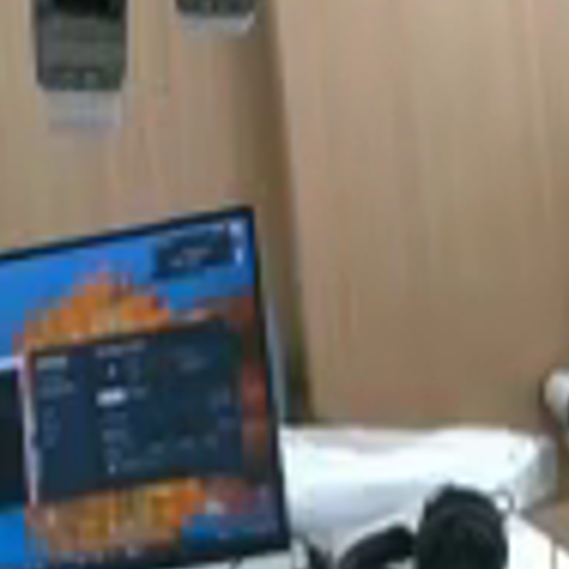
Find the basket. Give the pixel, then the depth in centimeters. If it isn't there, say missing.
missing
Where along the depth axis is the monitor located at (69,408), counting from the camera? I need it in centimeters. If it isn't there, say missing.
104.2 cm
